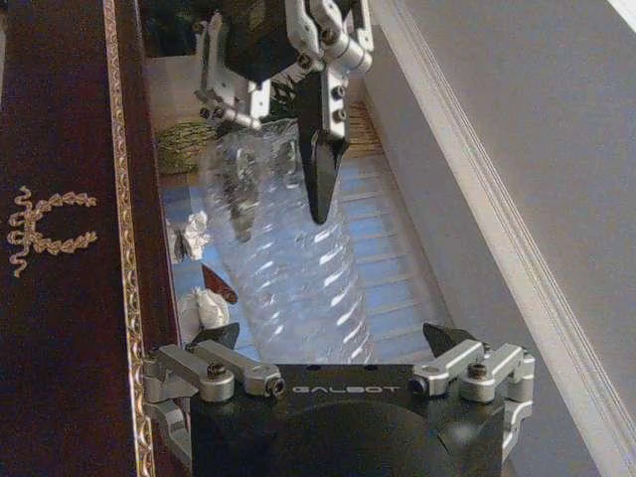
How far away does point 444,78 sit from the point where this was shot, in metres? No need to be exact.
2.7 m.

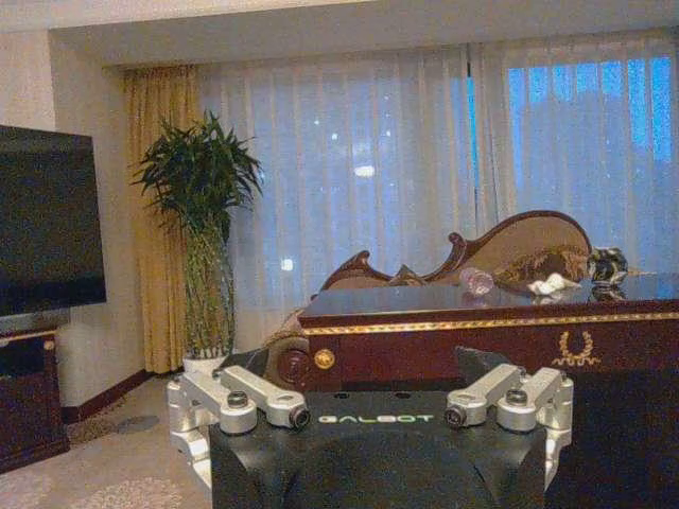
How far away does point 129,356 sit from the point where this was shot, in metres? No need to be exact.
3.1 m.

